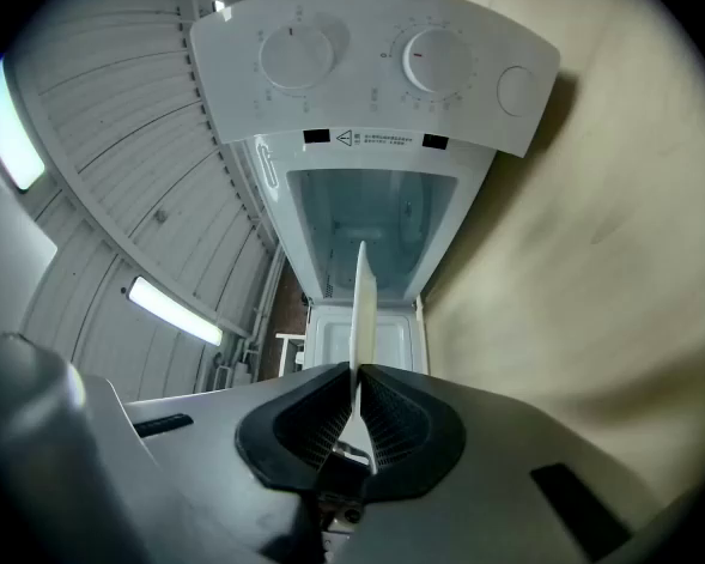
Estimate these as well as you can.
Question: Estimate the distance from the camera to the surface at (218, 290).
(A) 215 cm
(B) 342 cm
Answer: A

Question: How far back from the lens is the microwave located at (372, 212)?
(A) 91 cm
(B) 27 cm
(C) 50 cm
(D) 167 cm
Answer: C

Question: Tell me how far it is between the microwave located at (372, 212) and the surface at (386, 258).
(A) 15 cm
(B) 4 cm
(C) 7 cm
(D) 30 cm
Answer: A

Question: Tell me how far into the scene the surface at (506, 364) sits, measured from the camera.
(A) 15 cm
(B) 8 cm
Answer: A

Question: Who's closer to the camera, the surface at (229, 335) or the surface at (386, 258)?
(A) the surface at (229, 335)
(B) the surface at (386, 258)
Answer: B

Question: Can you tell how far the surface at (338, 293) is from the camera?
(A) 9 cm
(B) 24 cm
(C) 40 cm
(D) 15 cm
Answer: C

